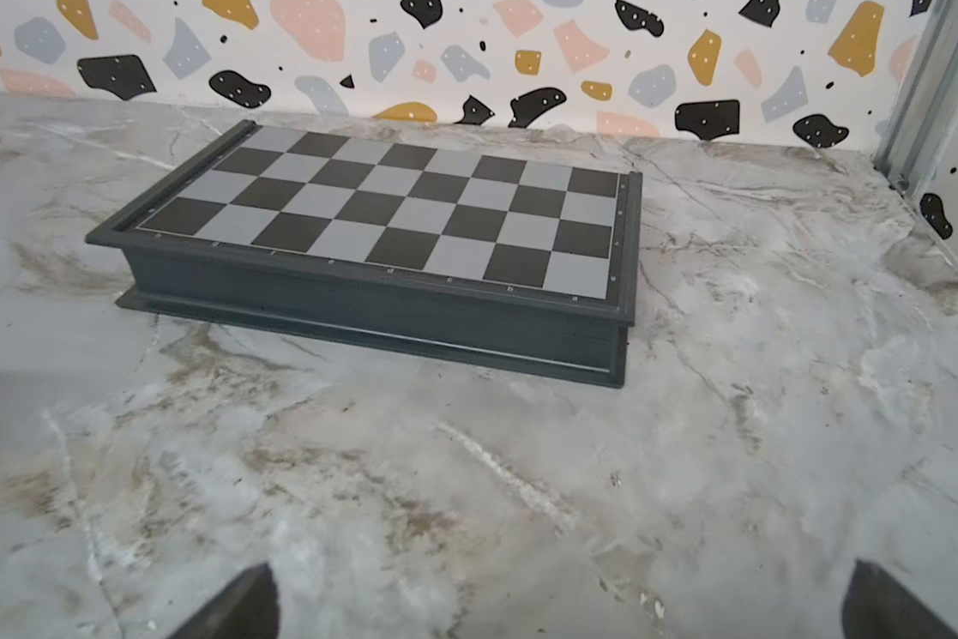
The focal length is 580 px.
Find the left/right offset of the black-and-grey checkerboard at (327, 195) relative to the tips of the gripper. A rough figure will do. left 125 mm
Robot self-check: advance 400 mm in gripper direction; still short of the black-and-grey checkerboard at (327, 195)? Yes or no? no
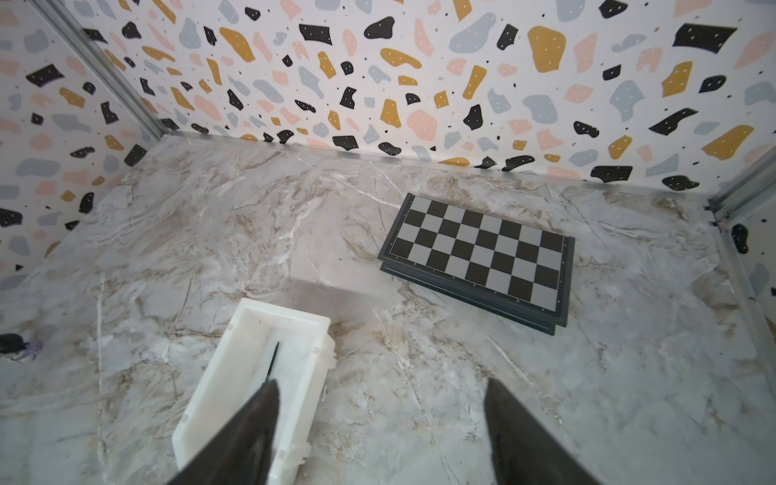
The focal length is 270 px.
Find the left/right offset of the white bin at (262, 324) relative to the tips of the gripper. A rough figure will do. left 167 mm
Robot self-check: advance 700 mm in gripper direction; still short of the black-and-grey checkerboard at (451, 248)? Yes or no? no
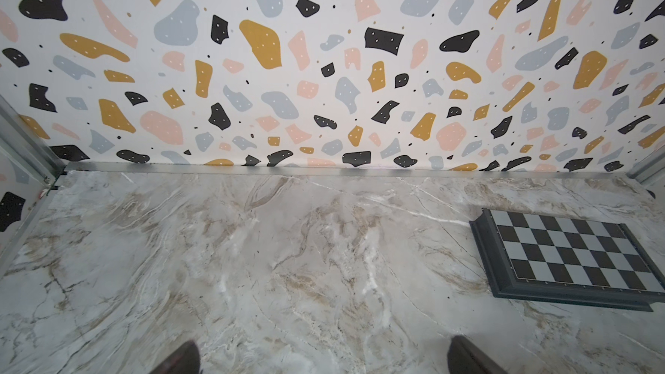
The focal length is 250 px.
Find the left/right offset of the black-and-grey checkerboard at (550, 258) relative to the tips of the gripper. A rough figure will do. right 328 mm
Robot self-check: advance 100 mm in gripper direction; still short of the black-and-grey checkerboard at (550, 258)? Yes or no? yes
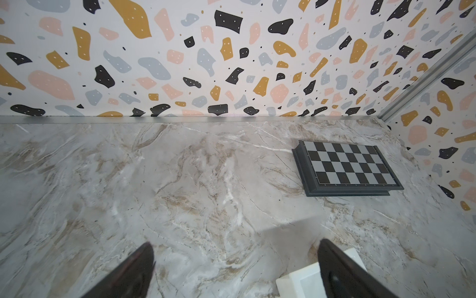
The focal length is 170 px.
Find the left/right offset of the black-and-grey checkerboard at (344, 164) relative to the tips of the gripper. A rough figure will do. right 265 mm
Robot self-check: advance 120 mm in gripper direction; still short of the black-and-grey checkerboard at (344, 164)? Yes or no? yes
